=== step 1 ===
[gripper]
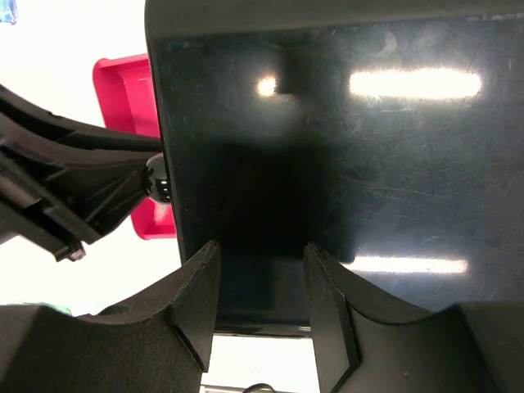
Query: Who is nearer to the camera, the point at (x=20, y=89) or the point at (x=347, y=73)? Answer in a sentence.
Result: Between the point at (x=20, y=89) and the point at (x=347, y=73), the one more in the foreground is the point at (x=347, y=73).
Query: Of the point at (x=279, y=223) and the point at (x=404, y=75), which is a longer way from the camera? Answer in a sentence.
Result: Of the point at (x=279, y=223) and the point at (x=404, y=75), the one with the larger depth is the point at (x=279, y=223).
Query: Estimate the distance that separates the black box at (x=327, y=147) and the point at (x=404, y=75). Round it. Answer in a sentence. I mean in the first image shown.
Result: The direct distance between the black box at (x=327, y=147) and the point at (x=404, y=75) works out to 4 cm.
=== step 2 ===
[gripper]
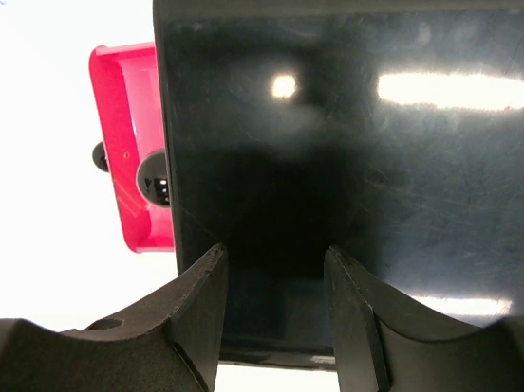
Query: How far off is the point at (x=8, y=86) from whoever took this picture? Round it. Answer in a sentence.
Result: The point at (x=8, y=86) sits 35 cm from the camera.
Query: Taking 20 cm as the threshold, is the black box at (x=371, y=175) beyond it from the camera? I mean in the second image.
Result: no
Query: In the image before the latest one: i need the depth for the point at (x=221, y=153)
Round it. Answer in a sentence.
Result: The estimated depth of the point at (x=221, y=153) from the camera is 14 cm.
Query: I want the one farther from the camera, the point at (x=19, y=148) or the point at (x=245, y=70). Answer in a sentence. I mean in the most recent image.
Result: Ranking the point at (x=19, y=148) and the point at (x=245, y=70) by depth, the farther comes out as the point at (x=19, y=148).
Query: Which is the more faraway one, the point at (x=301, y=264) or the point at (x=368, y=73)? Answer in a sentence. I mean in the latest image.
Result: Comparing how far the point at (x=301, y=264) and the point at (x=368, y=73) are from the camera, the farther is the point at (x=301, y=264).
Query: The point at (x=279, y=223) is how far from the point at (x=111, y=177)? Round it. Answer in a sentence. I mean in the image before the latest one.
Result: The real-world distance between the point at (x=111, y=177) and the point at (x=279, y=223) is approximately 12 cm.
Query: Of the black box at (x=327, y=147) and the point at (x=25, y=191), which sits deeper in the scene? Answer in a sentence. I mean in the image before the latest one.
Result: Comparing the point at (x=25, y=191) and the black box at (x=327, y=147), the more distant object is the point at (x=25, y=191).
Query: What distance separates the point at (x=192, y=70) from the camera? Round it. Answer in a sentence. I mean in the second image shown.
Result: From the look of it, the point at (x=192, y=70) is 14 cm from the camera.
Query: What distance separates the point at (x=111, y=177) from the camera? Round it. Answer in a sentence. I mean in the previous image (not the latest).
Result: In camera coordinates, the point at (x=111, y=177) has a depth of 21 cm.
